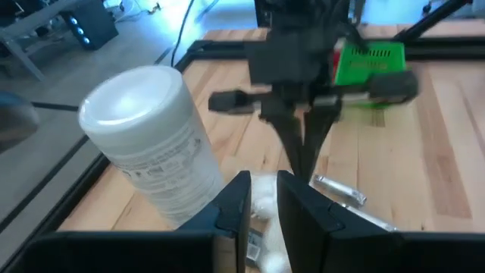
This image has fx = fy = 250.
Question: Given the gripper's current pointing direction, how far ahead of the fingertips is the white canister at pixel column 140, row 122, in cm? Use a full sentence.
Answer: Moving straight along its axis, the tool tip reaches the level of the white canister at pixel column 140, row 122 after 10.2cm.

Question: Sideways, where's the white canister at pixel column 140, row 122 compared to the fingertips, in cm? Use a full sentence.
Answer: Laterally, the white canister at pixel column 140, row 122 lies away from the gripper tips by 9.8cm to the left.

